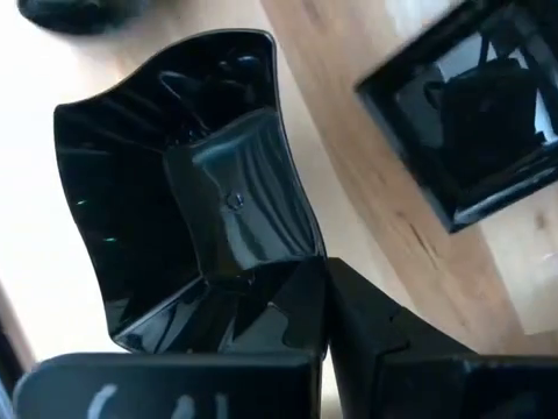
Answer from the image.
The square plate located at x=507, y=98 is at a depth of 0.123 m.
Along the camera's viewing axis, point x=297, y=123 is 0.167 m out.
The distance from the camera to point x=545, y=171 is 0.122 m.
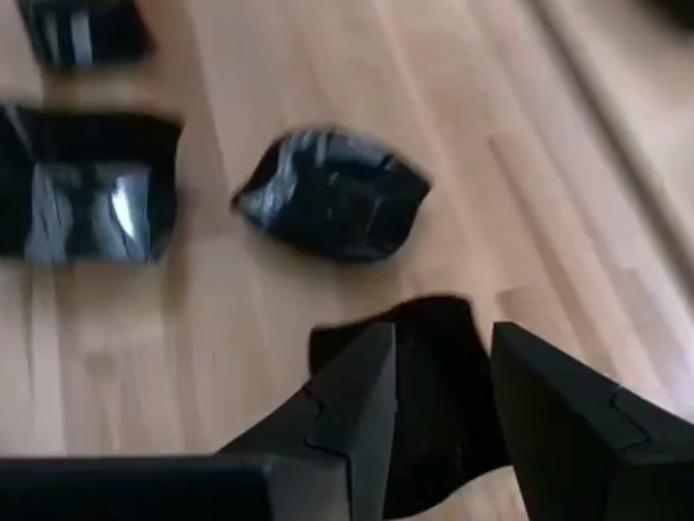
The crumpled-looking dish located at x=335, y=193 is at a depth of 0.283 m.
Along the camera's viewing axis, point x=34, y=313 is 0.251 m out.
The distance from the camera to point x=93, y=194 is 0.249 m.
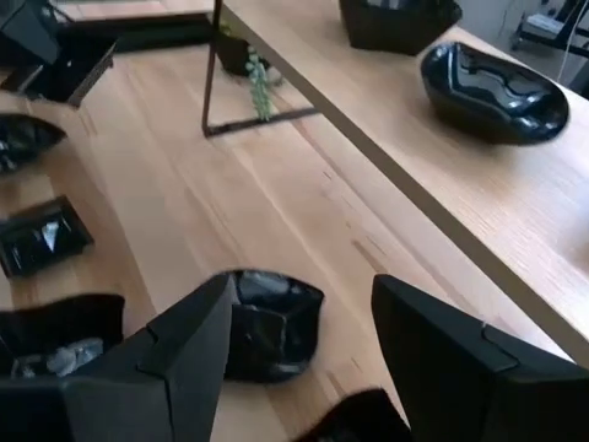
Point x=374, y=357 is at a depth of 0.291 m.
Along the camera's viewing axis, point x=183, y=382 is 0.064 m out.
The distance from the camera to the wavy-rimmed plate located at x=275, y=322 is 0.270 m.
